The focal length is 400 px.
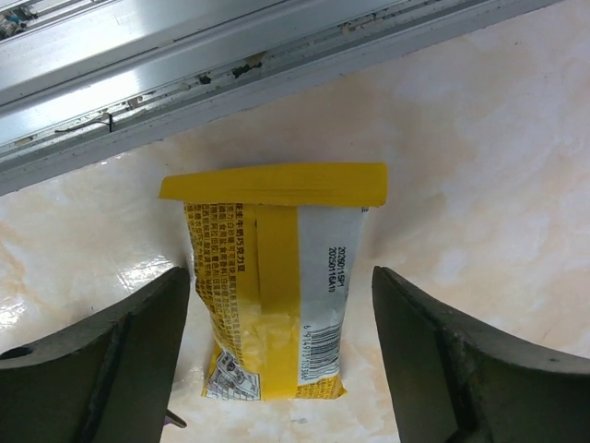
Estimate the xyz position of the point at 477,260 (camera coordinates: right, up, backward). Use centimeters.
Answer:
(7.6, -1.6, -16.9)

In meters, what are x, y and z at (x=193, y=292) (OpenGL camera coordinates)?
(-0.041, -0.028, -0.158)

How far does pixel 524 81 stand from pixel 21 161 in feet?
0.553

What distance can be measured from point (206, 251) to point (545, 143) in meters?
0.125

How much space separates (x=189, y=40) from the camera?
116 millimetres

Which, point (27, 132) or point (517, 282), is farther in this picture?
point (517, 282)

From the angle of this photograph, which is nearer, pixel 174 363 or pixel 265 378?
pixel 174 363

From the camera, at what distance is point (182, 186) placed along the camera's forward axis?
0.384 ft

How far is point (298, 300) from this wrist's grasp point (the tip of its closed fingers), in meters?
0.023

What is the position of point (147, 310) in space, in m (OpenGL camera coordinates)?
(-0.037, -0.022, -0.097)

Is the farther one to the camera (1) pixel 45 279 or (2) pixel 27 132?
(1) pixel 45 279

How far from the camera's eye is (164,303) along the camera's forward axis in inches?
4.38

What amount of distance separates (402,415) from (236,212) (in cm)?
7.4

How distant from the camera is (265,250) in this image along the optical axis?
4.72 inches

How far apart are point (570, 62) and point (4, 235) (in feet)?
0.660

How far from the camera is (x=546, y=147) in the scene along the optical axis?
0.479 ft

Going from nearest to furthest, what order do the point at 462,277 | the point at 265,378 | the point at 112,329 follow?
1. the point at 112,329
2. the point at 265,378
3. the point at 462,277

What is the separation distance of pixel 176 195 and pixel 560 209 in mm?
147

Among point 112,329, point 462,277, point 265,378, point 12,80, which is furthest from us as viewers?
point 462,277

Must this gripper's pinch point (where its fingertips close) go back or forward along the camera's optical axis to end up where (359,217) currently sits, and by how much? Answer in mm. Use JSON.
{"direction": "back", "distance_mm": 26}

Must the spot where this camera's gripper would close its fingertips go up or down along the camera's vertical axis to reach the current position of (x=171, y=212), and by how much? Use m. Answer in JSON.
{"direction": "up", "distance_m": 0.023}

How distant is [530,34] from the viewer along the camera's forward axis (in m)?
0.126

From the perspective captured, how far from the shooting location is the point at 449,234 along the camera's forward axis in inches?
6.31

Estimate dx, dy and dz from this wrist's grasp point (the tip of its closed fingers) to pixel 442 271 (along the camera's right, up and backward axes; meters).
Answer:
(0.067, -0.002, -0.020)

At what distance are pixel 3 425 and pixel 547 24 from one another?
16.4 cm

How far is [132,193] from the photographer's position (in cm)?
13.5

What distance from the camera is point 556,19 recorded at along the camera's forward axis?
125 mm
